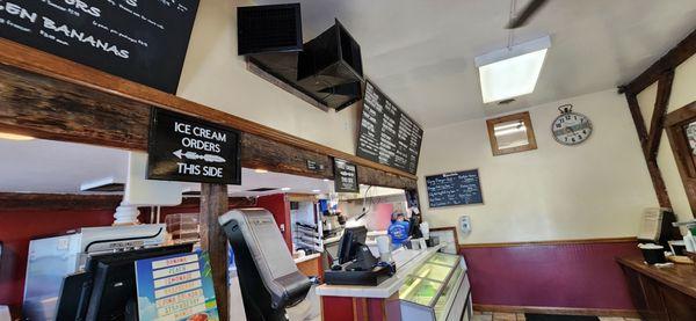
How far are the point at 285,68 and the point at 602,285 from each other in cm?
477

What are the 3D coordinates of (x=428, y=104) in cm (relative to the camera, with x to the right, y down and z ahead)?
(112, -77, 393)

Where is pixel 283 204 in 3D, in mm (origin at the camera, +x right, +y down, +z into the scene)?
(-1278, 875, 5637)

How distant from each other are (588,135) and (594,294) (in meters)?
2.16

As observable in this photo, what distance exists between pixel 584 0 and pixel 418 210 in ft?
11.2

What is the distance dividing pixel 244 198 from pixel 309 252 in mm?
1727

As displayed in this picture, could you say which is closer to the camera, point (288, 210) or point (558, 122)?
point (558, 122)

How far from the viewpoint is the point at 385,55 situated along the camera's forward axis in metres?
2.60

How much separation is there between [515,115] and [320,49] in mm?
3731

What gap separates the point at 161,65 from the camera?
1.22 meters

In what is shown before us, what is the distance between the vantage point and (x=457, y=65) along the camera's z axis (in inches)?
114

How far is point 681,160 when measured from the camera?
3.12 m

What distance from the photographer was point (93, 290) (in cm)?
108

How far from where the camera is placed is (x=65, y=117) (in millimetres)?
918

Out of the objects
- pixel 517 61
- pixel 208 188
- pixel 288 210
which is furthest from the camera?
pixel 288 210

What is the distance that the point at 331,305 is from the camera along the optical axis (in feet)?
7.63

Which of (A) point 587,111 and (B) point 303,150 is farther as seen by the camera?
(A) point 587,111

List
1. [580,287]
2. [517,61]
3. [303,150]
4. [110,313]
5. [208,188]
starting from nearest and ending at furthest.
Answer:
[110,313], [208,188], [303,150], [517,61], [580,287]

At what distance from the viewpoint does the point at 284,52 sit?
68.4 inches

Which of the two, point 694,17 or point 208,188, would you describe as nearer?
point 208,188

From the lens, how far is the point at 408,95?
3.54m

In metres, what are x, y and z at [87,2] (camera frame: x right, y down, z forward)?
(-0.92, -0.56, 1.00)

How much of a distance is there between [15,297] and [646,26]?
6.51 metres
